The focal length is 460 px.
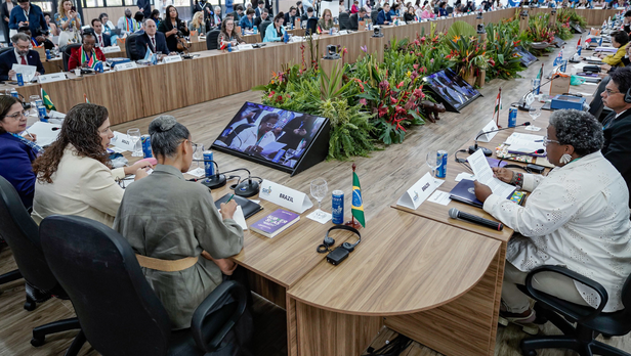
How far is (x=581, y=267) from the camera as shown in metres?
2.00

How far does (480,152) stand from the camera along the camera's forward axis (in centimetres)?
256

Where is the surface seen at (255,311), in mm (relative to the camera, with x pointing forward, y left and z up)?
(2649, 353, -784)

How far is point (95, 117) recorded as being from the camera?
2034 mm

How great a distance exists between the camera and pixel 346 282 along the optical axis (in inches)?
66.9

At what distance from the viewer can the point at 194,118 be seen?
5.30m

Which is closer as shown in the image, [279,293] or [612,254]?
[612,254]

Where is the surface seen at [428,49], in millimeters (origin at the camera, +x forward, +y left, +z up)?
(5834, -1405, 1603)

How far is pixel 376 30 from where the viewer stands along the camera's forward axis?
9.57 m

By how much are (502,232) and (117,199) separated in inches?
67.4

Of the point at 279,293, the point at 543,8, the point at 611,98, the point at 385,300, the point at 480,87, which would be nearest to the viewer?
the point at 385,300

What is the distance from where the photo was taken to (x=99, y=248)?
128cm

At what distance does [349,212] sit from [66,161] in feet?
4.45

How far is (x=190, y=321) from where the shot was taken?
1.69 metres

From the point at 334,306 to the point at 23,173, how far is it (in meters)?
1.96

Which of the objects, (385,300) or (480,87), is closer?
(385,300)

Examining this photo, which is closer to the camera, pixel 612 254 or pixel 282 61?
pixel 612 254

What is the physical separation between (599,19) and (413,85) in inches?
541

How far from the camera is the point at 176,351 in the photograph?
5.23 feet

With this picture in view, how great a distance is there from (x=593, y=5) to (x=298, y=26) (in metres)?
12.1

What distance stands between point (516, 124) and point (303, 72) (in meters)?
1.93

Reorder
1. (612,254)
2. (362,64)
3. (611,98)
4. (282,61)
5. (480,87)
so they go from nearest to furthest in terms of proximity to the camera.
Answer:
(612,254) < (611,98) < (362,64) < (480,87) < (282,61)

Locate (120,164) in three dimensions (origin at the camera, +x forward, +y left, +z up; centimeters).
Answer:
(276, 121, 9)
